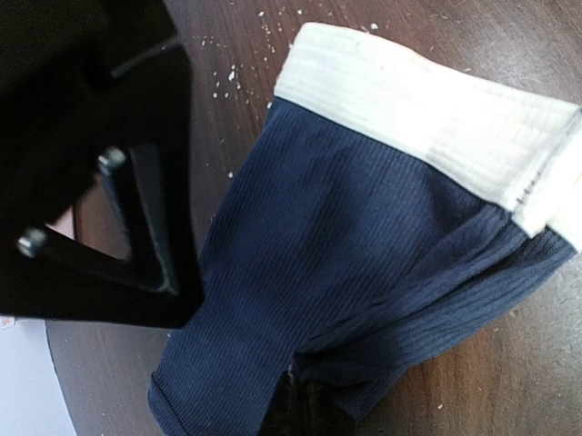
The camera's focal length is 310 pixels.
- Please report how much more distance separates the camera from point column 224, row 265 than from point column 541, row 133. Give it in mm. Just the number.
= 69
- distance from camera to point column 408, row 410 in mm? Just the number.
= 109
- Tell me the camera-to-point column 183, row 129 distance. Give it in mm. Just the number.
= 61
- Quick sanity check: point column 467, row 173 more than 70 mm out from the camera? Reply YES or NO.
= YES
